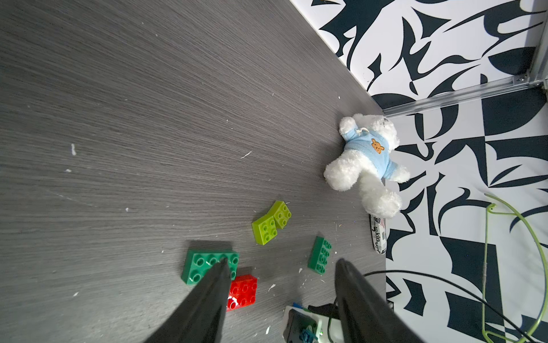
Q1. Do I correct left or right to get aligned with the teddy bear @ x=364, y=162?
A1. right

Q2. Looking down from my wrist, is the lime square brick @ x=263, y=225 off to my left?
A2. yes

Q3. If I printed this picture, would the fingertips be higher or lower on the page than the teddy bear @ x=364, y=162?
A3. lower

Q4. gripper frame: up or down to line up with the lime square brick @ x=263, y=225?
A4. down

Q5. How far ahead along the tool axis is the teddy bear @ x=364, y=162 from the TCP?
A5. 0.358 m

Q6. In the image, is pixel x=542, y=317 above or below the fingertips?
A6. below

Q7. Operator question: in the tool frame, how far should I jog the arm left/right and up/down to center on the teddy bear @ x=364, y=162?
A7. right 0.209 m, down 0.117 m

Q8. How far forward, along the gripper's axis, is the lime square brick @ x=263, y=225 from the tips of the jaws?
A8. 0.160 m

